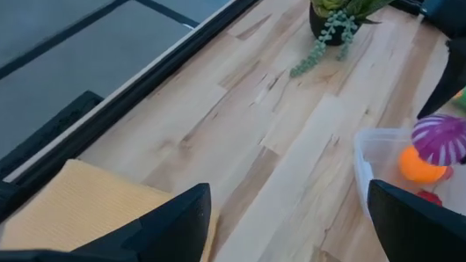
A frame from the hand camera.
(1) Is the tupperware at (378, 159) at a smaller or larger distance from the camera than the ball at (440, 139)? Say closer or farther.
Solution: Farther.
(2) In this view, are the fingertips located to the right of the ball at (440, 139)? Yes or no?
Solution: No.
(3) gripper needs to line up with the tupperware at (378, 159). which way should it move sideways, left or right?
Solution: Right.
